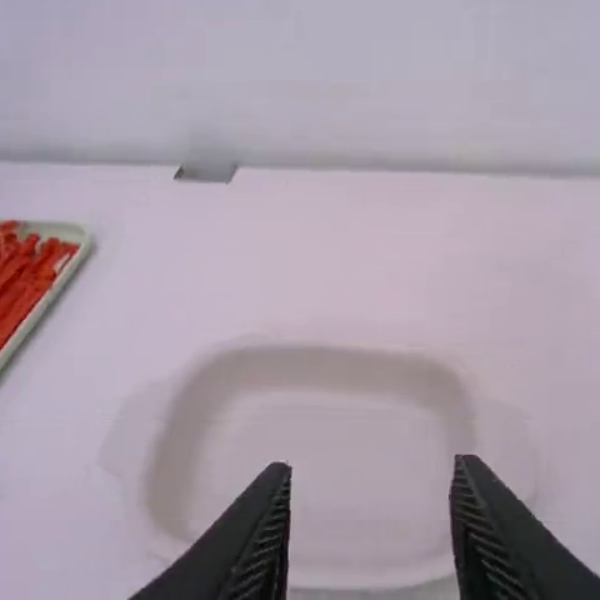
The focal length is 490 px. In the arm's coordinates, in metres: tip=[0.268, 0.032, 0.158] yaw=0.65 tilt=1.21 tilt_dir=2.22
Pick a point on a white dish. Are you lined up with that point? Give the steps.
White dish: at (320, 363)
Where the gripper would land if it went straight down: below the image
Offset right in the image ≈ -0.039 m
Offset up in the image ≈ 0.162 m
Image right, in the arm's axes = (cos(yaw), sin(yaw)) = (cos(0.65), sin(0.65)) = (0.796, 0.605)
Image up, in the arm's axes = (-sin(yaw), cos(yaw)) = (-0.605, 0.796)
Move = offset right × image right + offset up × image up = -0.039 × (0.796, 0.605) + 0.162 × (-0.605, 0.796) = (-0.129, 0.105) m
New position = tip + move = (0.268, 0.032) + (-0.129, 0.105) = (0.139, 0.137) m
Distance to move = √((-0.129)² + 0.105²) = 0.166 m
Lined up (within 0.02 m)? 0.166 ≥ 0.02, so no
